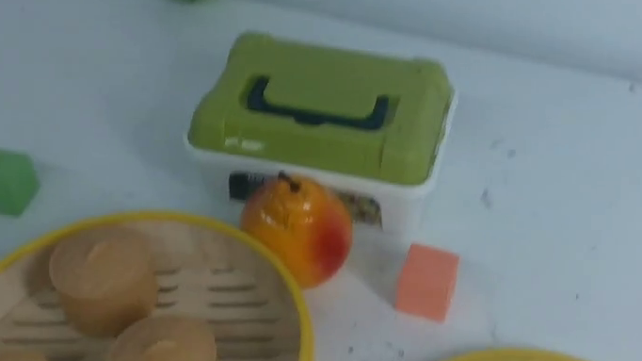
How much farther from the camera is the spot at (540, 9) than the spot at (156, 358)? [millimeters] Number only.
327
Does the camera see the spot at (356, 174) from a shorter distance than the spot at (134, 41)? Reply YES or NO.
YES
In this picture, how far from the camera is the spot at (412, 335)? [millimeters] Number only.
595
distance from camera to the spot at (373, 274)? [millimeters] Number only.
636
